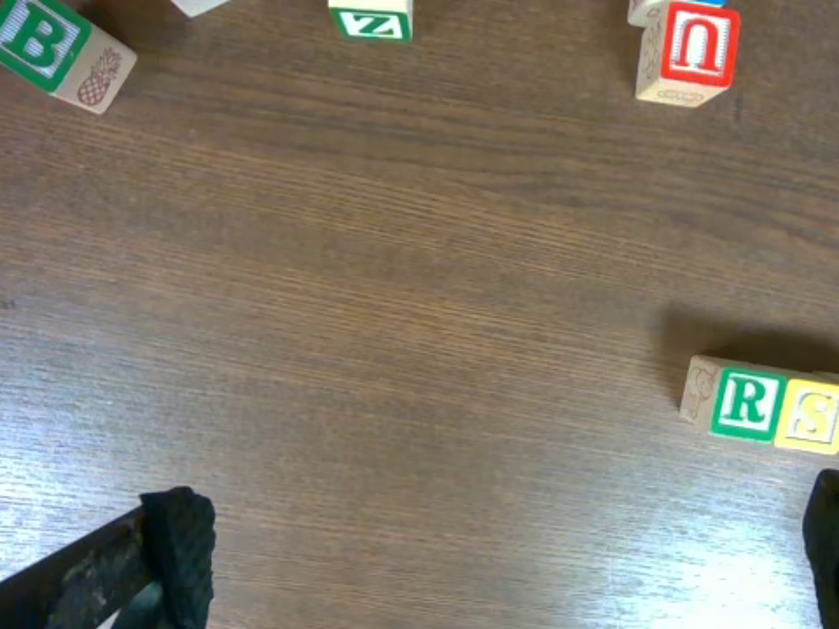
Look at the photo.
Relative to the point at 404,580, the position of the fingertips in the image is higher.
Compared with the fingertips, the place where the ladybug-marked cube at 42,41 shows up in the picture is higher.
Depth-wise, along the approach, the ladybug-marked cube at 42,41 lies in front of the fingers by 15.6 centimetres.
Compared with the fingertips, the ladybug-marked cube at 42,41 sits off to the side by 16.2 centimetres to the left.
